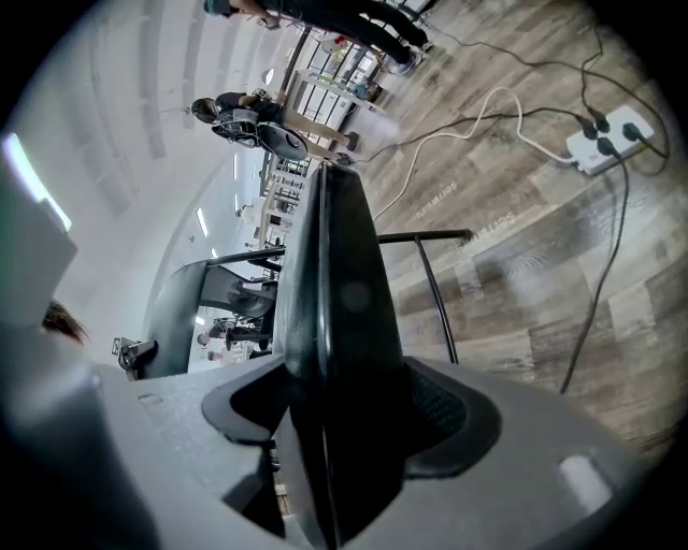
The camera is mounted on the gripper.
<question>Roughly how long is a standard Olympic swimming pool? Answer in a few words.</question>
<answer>50 metres</answer>
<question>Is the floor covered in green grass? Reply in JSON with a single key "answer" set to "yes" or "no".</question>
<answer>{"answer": "no"}</answer>
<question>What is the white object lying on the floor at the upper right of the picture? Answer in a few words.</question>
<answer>a power strip</answer>
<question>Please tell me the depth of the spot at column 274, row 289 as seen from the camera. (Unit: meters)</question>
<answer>1.274 metres.</answer>
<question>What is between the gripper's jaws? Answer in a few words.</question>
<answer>a dark padded panel</answer>
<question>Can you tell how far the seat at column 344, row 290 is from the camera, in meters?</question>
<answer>The camera is 0.100 metres from the seat at column 344, row 290.</answer>
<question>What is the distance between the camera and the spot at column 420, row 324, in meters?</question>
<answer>It's roughly 0.464 metres from the lens.</answer>
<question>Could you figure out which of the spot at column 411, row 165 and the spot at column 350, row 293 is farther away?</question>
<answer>The spot at column 411, row 165 is more distant.</answer>
